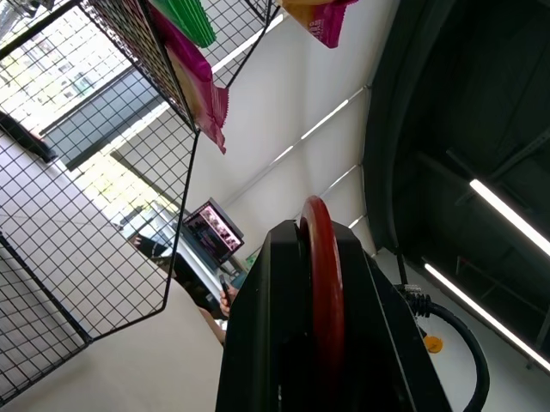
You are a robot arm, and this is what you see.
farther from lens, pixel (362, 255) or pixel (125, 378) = pixel (125, 378)
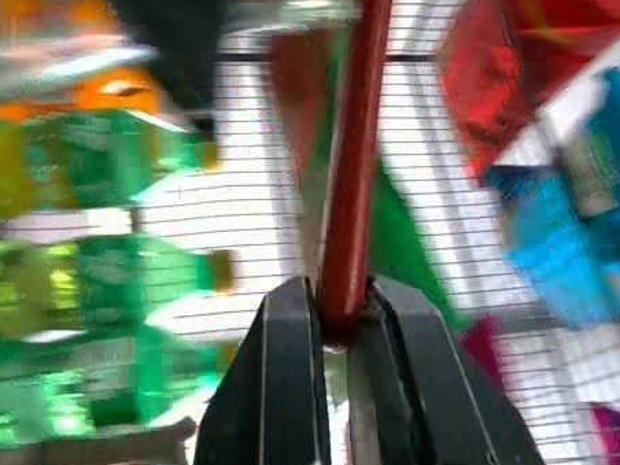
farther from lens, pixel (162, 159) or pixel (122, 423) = pixel (162, 159)
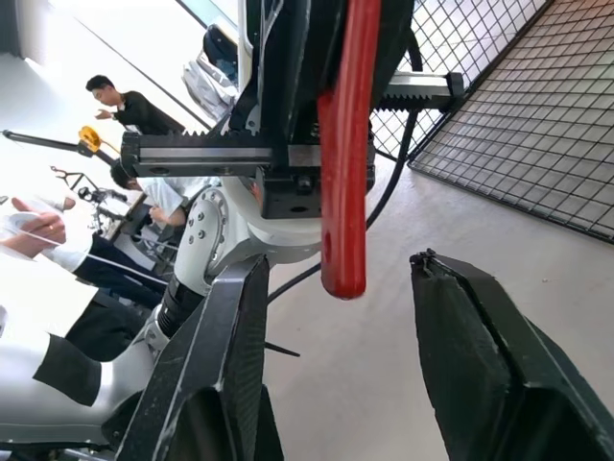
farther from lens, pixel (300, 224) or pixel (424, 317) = pixel (300, 224)
